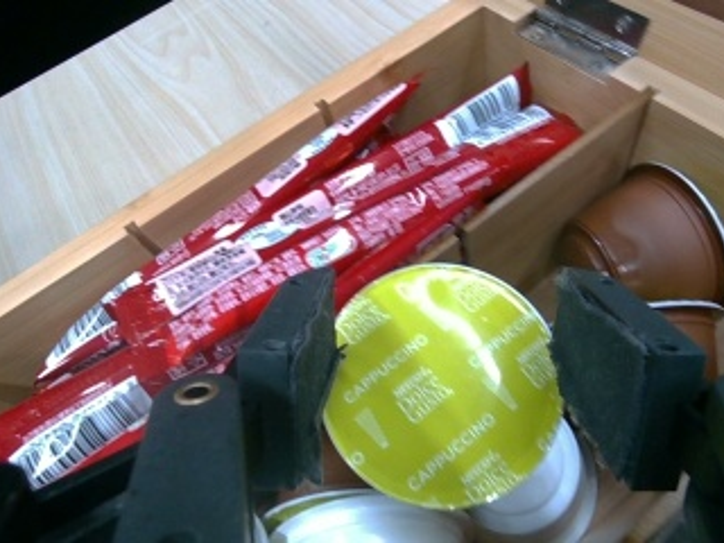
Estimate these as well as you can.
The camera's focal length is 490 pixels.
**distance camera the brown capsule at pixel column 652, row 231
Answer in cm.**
12.9cm

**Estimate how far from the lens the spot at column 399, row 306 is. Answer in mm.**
92mm

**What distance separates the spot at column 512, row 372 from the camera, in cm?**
8.5cm

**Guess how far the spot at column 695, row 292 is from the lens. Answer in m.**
0.123m

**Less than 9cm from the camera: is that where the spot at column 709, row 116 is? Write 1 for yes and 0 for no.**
0

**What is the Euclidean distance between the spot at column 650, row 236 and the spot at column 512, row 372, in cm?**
7.4cm

